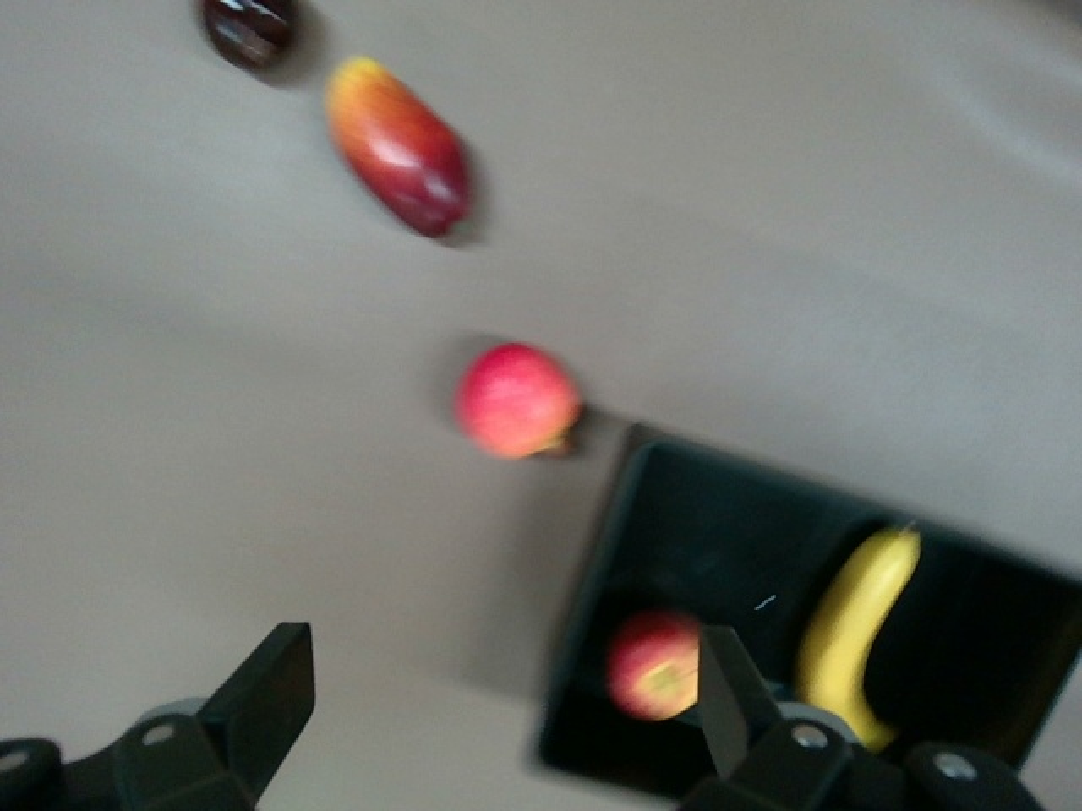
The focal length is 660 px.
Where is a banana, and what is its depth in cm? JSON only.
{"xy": [847, 620], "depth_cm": 47.8}
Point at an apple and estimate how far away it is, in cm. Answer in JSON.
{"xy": [651, 666], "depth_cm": 46.1}
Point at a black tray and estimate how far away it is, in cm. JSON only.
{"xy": [727, 539], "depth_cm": 50.9}
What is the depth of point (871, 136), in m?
0.454
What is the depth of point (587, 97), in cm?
44.9
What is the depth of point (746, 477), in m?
0.499
